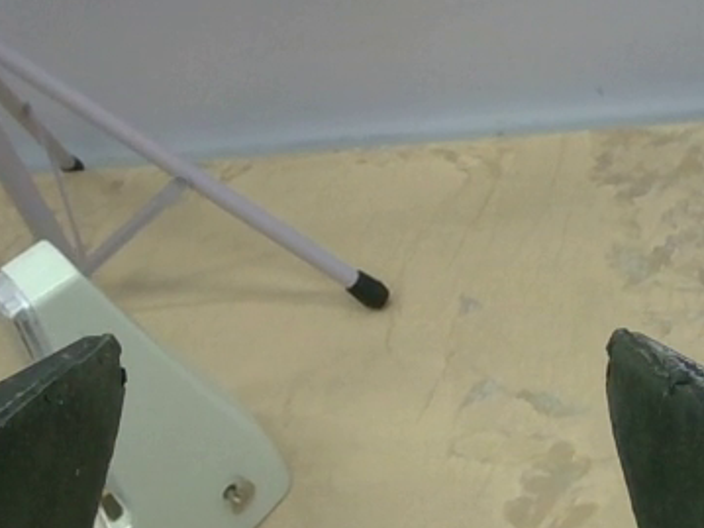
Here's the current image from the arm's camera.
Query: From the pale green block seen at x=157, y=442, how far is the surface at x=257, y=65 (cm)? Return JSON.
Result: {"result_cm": 38.4}
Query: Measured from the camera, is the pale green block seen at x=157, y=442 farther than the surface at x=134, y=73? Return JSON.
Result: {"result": false}
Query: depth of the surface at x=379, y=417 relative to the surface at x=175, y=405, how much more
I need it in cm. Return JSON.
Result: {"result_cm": 10.1}
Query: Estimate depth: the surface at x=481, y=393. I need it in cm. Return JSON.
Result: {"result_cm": 51.5}
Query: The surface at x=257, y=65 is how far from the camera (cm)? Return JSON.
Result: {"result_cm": 70.7}
